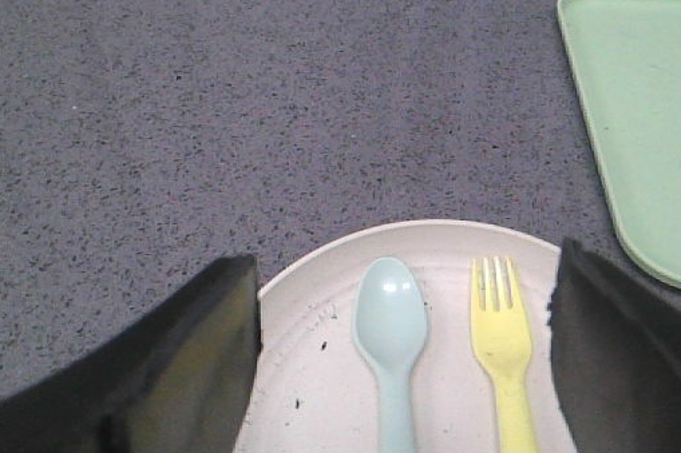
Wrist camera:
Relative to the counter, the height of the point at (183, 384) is 188 millimetres.
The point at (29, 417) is 201 millimetres above the counter.
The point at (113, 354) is 193 millimetres above the counter.
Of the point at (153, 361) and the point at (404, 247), the point at (153, 361) is higher.
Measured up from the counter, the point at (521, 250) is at 21 millimetres.
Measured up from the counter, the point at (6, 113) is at 0 millimetres.
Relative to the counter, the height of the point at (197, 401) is 183 millimetres.
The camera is 269 millimetres above the counter.
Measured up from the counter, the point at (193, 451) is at 179 millimetres.
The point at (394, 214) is 0 millimetres above the counter.
